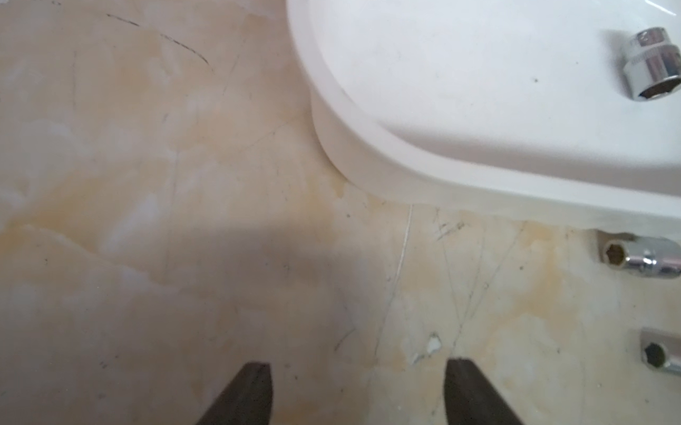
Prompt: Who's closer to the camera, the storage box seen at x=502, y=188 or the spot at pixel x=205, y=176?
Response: That's the storage box seen at x=502, y=188.

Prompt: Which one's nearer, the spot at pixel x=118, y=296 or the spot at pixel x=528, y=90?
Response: That's the spot at pixel x=118, y=296.

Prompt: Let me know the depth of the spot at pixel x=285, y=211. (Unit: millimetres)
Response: The camera is 147 mm from the spot at pixel x=285, y=211.

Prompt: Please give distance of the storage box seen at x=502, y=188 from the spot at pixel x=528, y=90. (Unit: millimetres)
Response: Estimated: 115 mm.

